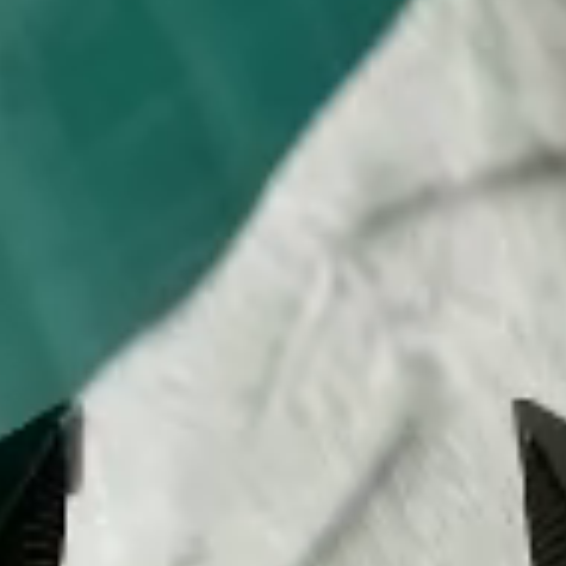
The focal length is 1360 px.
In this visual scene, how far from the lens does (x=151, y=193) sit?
27.7 centimetres

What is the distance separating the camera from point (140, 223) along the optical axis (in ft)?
0.928

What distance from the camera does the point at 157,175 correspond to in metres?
0.273

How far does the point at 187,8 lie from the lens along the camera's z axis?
0.824 ft

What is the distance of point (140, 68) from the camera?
0.873ft

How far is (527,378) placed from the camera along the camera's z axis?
0.726 feet

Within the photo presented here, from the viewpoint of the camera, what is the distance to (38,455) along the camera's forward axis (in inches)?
5.83

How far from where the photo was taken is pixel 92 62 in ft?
0.905
